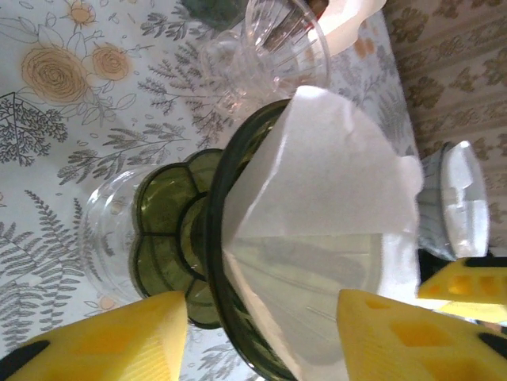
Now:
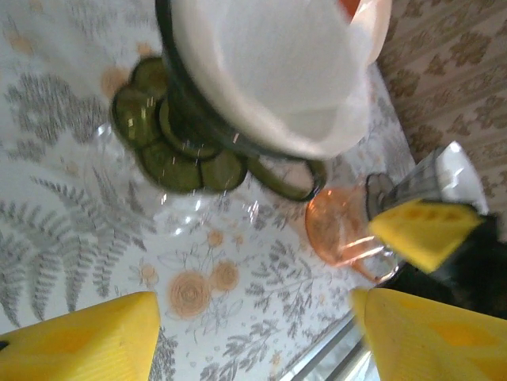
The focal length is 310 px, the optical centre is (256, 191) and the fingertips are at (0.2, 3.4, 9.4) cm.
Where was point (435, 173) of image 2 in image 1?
[439, 185]
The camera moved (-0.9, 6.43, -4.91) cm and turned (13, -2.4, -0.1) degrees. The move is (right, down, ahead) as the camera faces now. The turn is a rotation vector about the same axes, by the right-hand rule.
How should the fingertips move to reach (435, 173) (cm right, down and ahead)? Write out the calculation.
In image 1: (439, 185)
Lens distortion: small
Without the rotation = (439, 185) rotated by (-13, 2.4, 0.1) degrees = (461, 257)
Disparity in y = 257 − 173 = 84 px
Pixels from centre = 257 − 191 = 66 px
Depth = (focal length × move down − pixels from centre × move ahead) ÷ disparity = (310 × 6.43 − 66 × (-4.91)) ÷ 84 = (1993.3 − (-324.06)) ÷ 84 = 2317.36 ÷ 84 = 27.6 cm
Right of the camera ≈ 16.2 cm
Down from the camera ≈ -1.6 cm
From the fingertips = (right, down, depth) − fingertips = (16.2, -1.6, 27.6) − (0.2, 3.4, 9.4) = (16.0, -5.0, 18.2) cm
Would closing now pinch that exact spot? no
